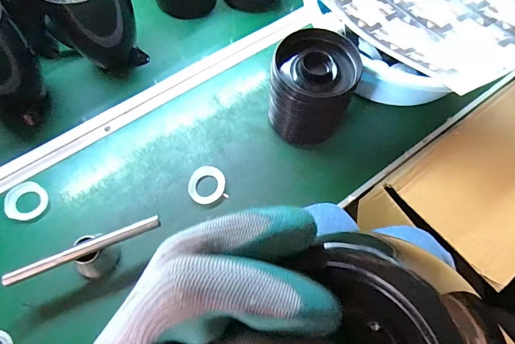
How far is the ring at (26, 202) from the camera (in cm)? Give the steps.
Edge pixels: (3, 201), (50, 201)
Actual size ~ 7.1 cm
Size in the image = 50 - 3 = 47 px
Focal length ~ 350 px
Depth = focal length * actual size / size in the image = 350 * 7.1 / 47 = 52.9 cm
